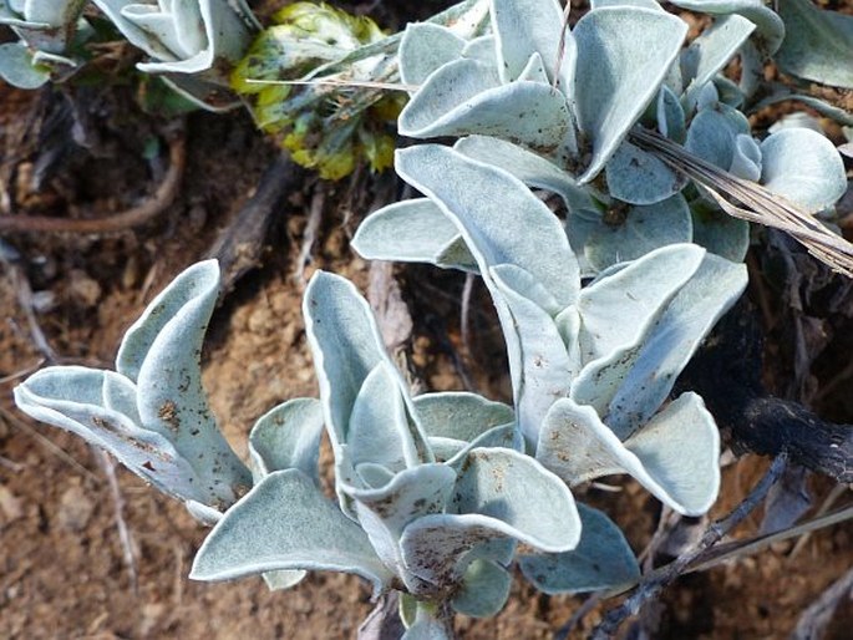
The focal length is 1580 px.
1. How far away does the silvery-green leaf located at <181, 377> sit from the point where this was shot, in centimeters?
The silvery-green leaf located at <181, 377> has a depth from the camera of 30.7cm.
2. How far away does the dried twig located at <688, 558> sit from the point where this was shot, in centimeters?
The dried twig located at <688, 558> has a depth from the camera of 33.9cm.
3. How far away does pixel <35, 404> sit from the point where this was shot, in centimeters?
Pixel <35, 404> has a depth from the camera of 30.4cm.
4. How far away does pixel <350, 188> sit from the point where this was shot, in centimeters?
Pixel <350, 188> has a depth from the camera of 42.5cm.
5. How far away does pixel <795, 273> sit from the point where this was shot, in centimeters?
Pixel <795, 273> has a depth from the camera of 37.6cm.
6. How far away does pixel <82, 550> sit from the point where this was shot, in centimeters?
Pixel <82, 550> has a depth from the camera of 44.2cm.
